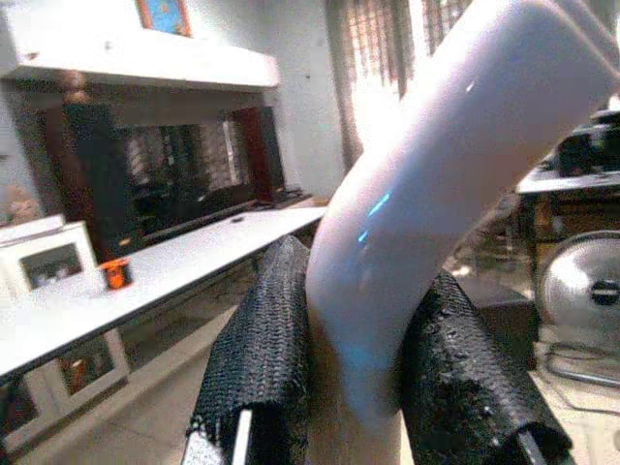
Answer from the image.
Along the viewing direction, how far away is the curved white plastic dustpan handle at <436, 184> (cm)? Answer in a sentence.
The depth is 6.0 cm.
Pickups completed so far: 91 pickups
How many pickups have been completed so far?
91 pickups
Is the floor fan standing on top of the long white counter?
No, the fan is down on the right side of the room, away from the counter.
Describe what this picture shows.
Black textured gripper fingers hold a curved, glossy white object in a living room with a television, tall speakers, a long white counter and a round metallic fan.
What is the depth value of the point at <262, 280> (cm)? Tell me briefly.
Roughly 7.3 cm from the viewpoint.
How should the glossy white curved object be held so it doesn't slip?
Grip it firmly from both sides.
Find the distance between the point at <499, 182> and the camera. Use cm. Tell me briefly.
Around 6.2 cm.
